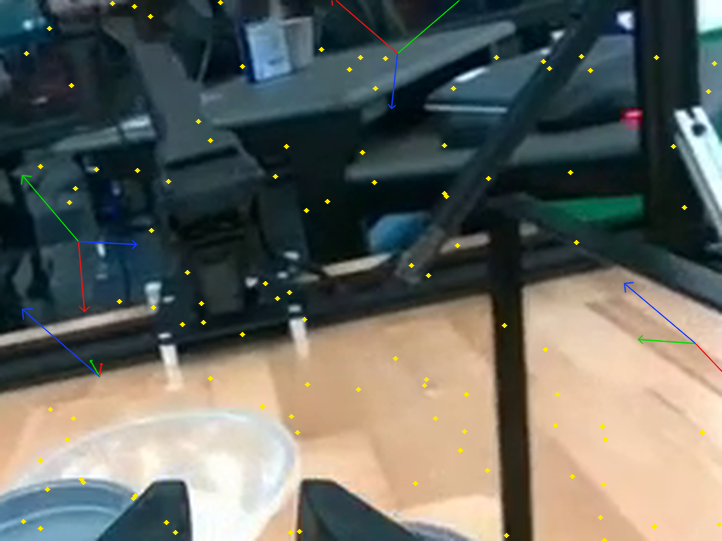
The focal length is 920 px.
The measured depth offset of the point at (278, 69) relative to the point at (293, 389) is 74.1 cm.
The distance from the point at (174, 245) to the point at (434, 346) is 22.1 cm.
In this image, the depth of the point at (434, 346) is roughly 69.4 cm.
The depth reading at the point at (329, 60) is 147.3 cm.
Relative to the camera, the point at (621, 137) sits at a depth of 96.5 cm.
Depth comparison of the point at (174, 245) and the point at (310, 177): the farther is the point at (310, 177).
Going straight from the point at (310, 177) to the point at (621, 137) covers 32.6 cm.
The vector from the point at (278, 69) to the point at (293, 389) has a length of 83.6 cm.
